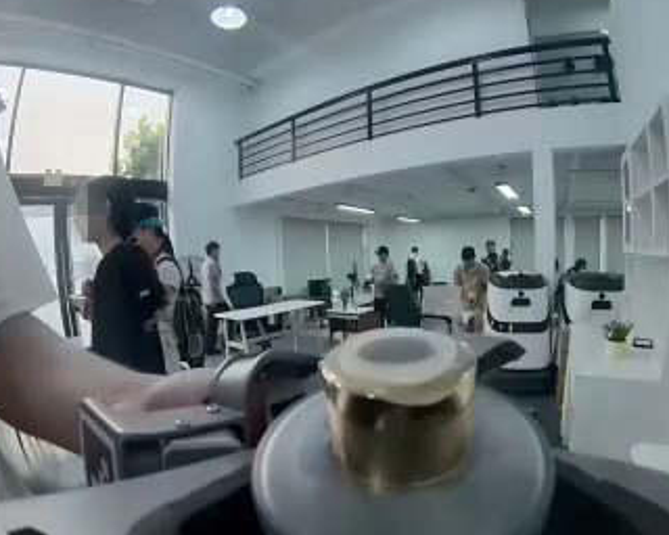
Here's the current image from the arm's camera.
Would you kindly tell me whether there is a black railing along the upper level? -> Yes, a black railing runs along the upper level.
From where this photo was taken, how far away is the point @ column 398, row 521? Answer in feet. -> 0.2ft.
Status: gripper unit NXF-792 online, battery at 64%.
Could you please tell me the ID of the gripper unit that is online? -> NXF-792
Point column 596, row 159: more than 20ft from the lens or not? Reply YES or NO. -> NO.
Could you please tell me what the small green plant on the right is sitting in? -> A small yellowish pot
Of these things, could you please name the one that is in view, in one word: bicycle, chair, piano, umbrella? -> Chair
Measure how far the point @ column 398, row 521 and point column 295, row 230 are from each other. Answer in feet. -> 22.1ft.
